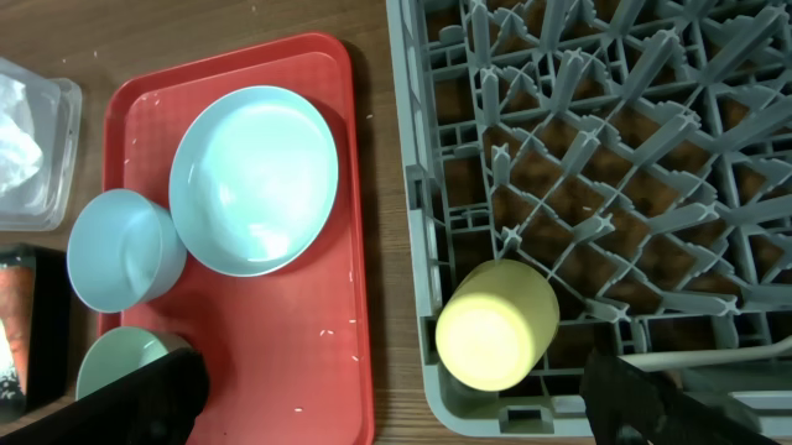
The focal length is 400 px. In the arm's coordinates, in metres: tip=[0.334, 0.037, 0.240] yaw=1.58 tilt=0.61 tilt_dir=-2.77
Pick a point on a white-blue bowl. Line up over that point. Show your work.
White-blue bowl: at (254, 172)
Where the gripper would land: (451, 316)
Error right in the image ≈ -0.205 m
Error up in the image ≈ 0.126 m
Image right, in the arm's axes = (cos(yaw), sin(yaw)) = (cos(1.58), sin(1.58)) = (-0.009, 1.000)
Image up, in the arm's axes = (-sin(yaw), cos(yaw)) = (-1.000, -0.009)
Move = error right * image right + error up * image up = -0.205 * (-0.009, 1.000) + 0.126 * (-1.000, -0.009) = (-0.124, -0.206) m
New position = tip + move = (0.334, 0.037) + (-0.124, -0.206) = (0.210, -0.169) m
Distance to move = sqrt((-0.124)^2 + (-0.206)^2) = 0.240 m
Lined up before the move (within 0.02 m)? 0.240 >= 0.02, so no
